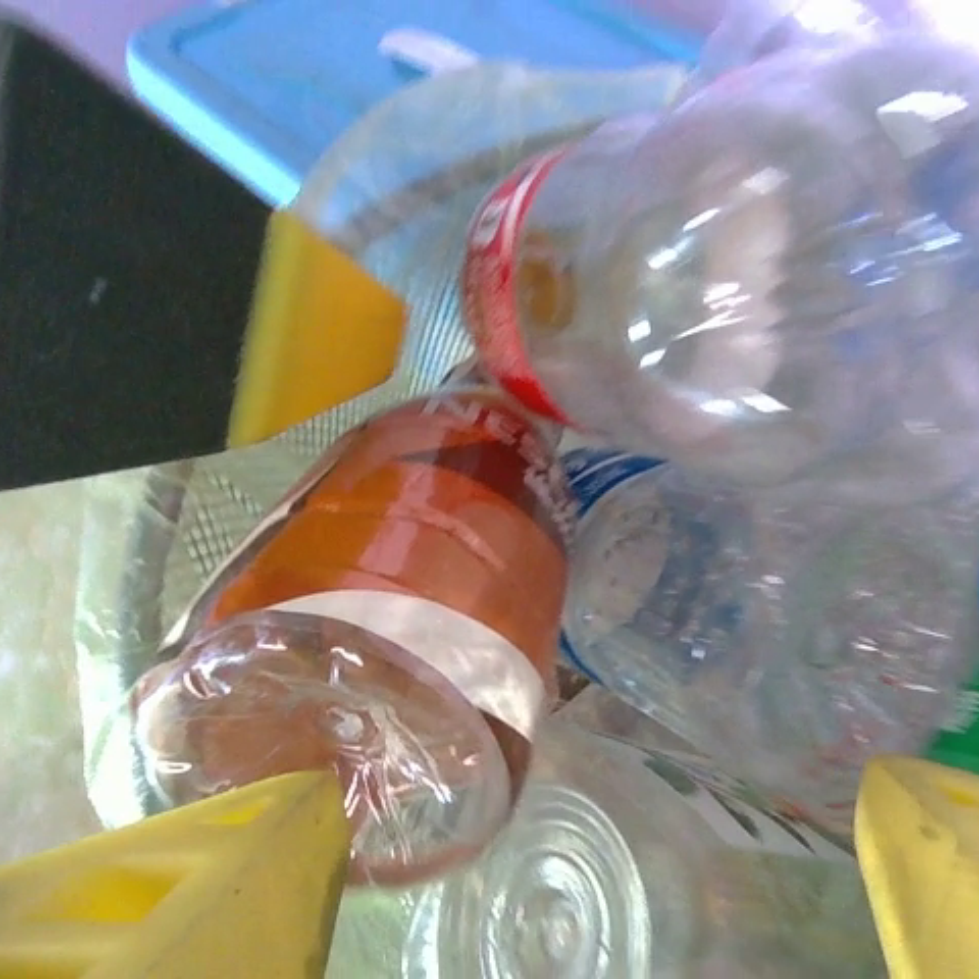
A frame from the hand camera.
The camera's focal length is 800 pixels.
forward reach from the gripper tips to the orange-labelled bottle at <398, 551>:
3.2 cm.
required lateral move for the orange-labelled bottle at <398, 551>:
Left.
